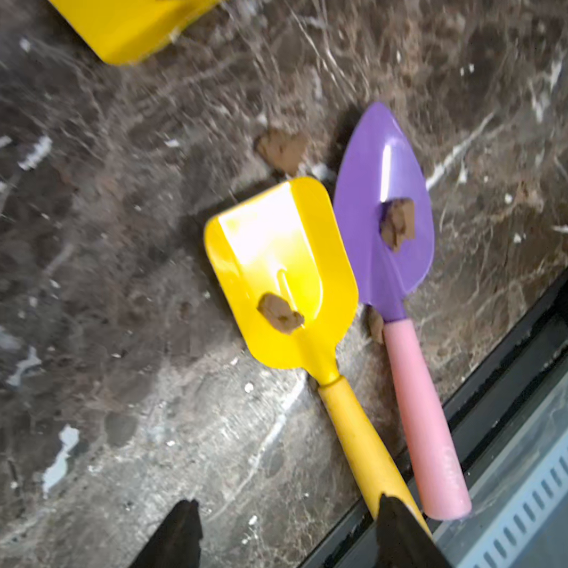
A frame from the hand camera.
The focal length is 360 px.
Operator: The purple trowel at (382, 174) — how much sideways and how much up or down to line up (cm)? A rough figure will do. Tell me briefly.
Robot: The offset is 6 cm right and 6 cm up.
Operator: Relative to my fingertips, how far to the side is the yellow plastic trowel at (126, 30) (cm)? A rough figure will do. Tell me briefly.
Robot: Just about 7 cm left.
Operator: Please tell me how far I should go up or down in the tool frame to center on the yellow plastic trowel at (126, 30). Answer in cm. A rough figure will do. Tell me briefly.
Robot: You'd move 12 cm up.
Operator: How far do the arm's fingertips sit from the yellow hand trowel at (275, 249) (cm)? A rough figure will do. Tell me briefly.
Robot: About 13 cm straight-line.
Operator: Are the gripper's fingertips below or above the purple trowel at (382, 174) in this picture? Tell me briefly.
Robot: In the picture, the gripper's fingertips are below the purple trowel at (382, 174).
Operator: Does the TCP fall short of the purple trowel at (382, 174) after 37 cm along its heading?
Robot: No.
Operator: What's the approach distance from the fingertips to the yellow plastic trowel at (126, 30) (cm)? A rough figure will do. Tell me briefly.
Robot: Roughly 13 cm.
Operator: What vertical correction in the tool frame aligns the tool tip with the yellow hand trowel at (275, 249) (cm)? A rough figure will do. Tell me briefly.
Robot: You'd move 3 cm up.
